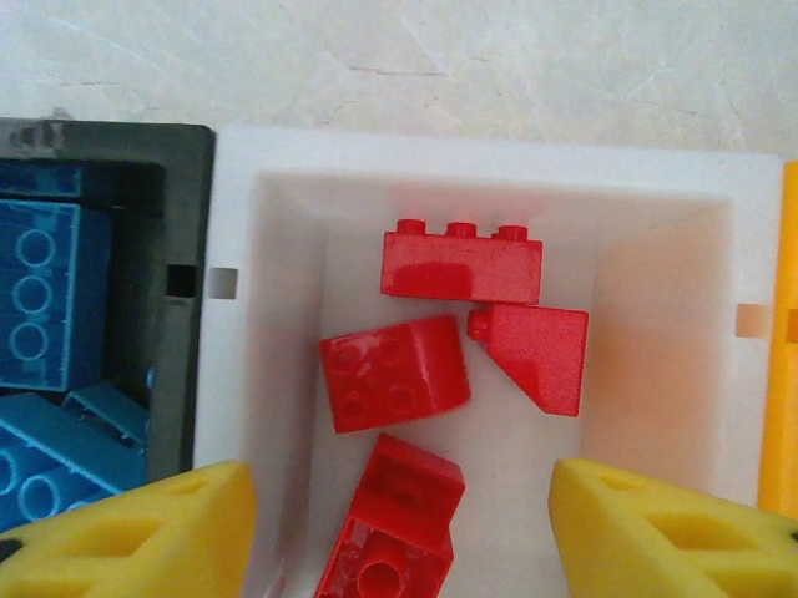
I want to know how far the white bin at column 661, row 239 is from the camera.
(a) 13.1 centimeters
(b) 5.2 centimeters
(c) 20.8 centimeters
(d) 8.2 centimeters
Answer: a
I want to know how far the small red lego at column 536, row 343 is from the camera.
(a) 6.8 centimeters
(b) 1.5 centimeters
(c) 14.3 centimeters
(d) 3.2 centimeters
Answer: c
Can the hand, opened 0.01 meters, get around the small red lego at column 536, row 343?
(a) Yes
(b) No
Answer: b
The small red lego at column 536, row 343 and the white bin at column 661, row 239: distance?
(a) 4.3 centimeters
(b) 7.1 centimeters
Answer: a
